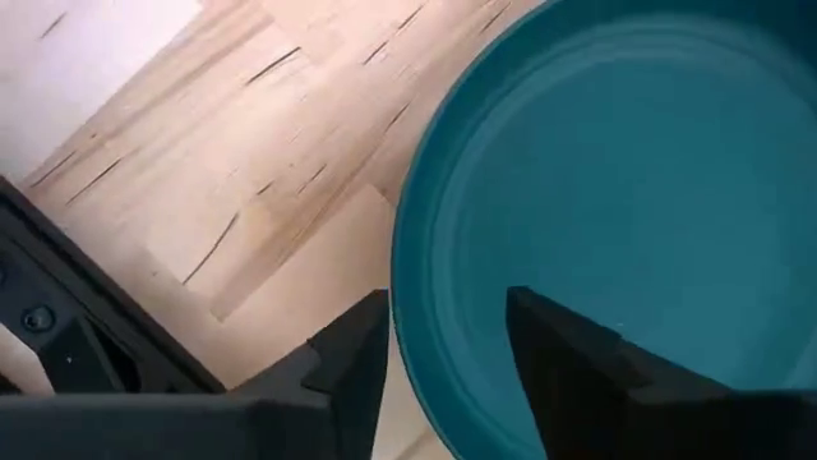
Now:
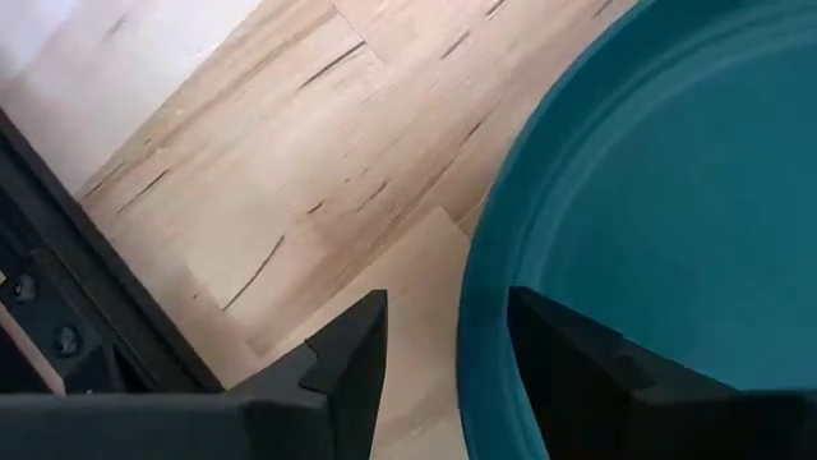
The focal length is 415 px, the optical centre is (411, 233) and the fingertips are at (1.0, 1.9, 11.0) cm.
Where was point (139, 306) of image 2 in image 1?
[101, 286]
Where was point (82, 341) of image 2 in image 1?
[55, 317]
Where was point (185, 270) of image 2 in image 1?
[143, 250]
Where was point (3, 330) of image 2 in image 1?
out of view
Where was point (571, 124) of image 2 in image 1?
[466, 118]
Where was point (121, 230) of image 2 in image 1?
[74, 218]
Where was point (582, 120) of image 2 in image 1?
[474, 115]
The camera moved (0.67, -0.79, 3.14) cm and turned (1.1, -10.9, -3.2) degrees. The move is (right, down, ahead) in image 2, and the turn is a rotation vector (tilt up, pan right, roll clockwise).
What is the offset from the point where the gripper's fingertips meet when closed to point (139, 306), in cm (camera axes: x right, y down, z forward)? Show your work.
In image 1: (101, 286)
Lens distortion: small
Corrected for the turn = (101, 286) rotated by (-1.1, 10.9, 3.2) degrees = (207, 274)
Parallax in x = 207 - 139 = 68 px
Pixels from centre = 207 - 411 = -204 px
Depth = (focal length * move right - pixels from centre * move ahead) / parallax = (415 * 0.67 - (-204) * 3.14) / 68 = (278.05 - (-640.56)) / 68 = 918.61 / 68 = 13.5 cm
Right of the camera: about -9.0 cm
Down from the camera: about 2.4 cm
From the fingertips = (right, down, depth) - fingertips = (-9.0, 2.4, 13.5) - (1.0, 1.9, 11.0) = (-10.0, 0.5, 2.5) cm
Is that point where the fingertips would close? no
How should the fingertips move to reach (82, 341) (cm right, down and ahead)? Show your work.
In image 1: (55, 317)
Lens distortion: small
Corrected for the turn = (55, 317) rotated by (-1.1, 10.9, 3.2) degrees = (170, 299)
Parallax in x = 170 - 82 = 88 px
Pixels from centre = 170 - 411 = -241 px
Depth = (focal length * move right - pixels from centre * move ahead) / parallax = (415 * 0.67 - (-241) * 3.14) / 88 = (278.05 - (-756.74)) / 88 = 1034.79 / 88 = 11.8 cm
Right of the camera = (x - centre x) * depth / focal length = (82 - 411) * 11.8 / 415 = -9.4 cm
Down from the camera = (y - centre y) * depth / focal length = (341 - 233) * 11.8 / 415 = 3.1 cm
From the fingertips = (right, down, depth) - fingertips = (-9.4, 3.1, 11.8) - (1.0, 1.9, 11.0) = (-10.4, 1.2, 0.8) cm
Is that point where the fingertips would close? no
